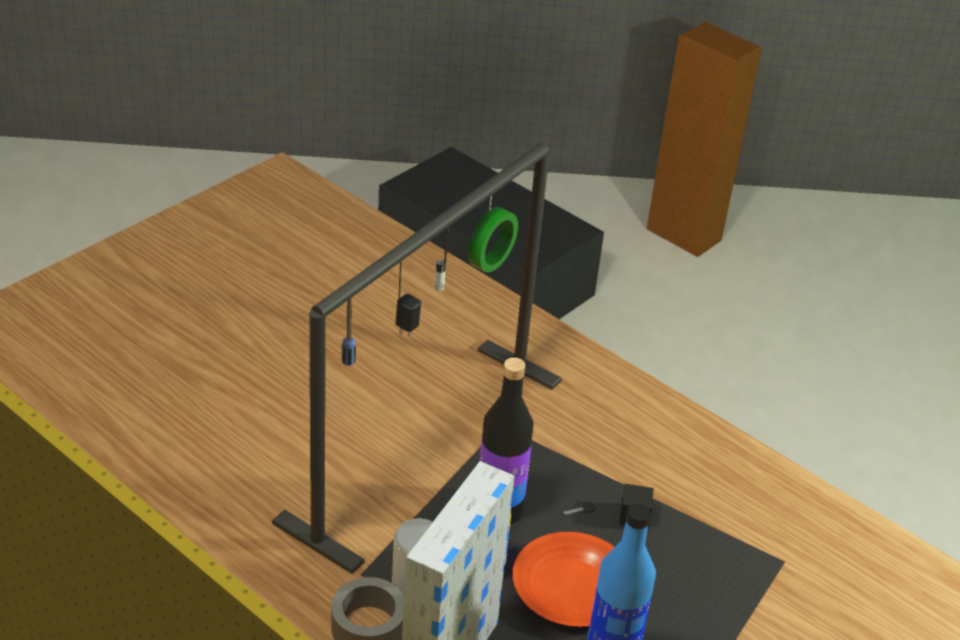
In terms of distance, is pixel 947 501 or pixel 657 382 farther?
pixel 947 501

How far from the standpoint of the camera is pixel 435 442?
8.106ft

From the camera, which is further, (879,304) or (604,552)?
(879,304)

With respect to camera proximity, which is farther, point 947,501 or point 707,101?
point 707,101

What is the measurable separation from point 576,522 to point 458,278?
0.642 m

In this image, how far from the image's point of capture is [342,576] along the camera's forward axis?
2235 mm

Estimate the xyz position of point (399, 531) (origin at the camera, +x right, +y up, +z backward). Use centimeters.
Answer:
(-11.6, -30.6, -216.2)

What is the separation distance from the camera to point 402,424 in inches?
98.38

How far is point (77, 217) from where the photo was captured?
446.4cm

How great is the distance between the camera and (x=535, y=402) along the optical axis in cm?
256.3

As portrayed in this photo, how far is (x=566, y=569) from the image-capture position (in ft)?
7.440

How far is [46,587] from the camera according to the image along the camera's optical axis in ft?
6.925

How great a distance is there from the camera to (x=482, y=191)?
2227mm

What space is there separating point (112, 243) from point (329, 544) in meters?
0.877

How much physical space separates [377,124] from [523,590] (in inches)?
107.68

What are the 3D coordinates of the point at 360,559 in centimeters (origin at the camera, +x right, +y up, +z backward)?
(-17.9, -36.0, -224.8)

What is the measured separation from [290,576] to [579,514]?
0.466m

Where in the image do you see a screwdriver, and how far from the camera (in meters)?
[349, 341], 2.092 meters
